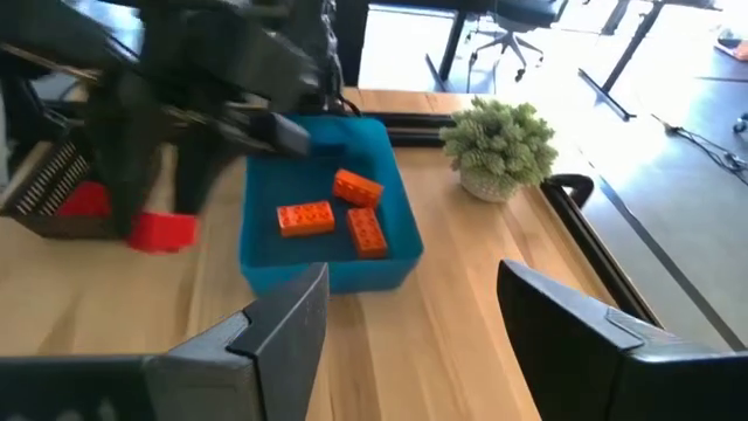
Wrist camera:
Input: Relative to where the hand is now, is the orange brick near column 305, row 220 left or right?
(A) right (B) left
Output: (B)
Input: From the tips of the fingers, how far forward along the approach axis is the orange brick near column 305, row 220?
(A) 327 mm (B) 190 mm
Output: (A)
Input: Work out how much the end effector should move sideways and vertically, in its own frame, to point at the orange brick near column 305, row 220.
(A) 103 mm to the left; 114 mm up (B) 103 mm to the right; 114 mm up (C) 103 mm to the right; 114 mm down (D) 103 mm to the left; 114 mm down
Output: (D)
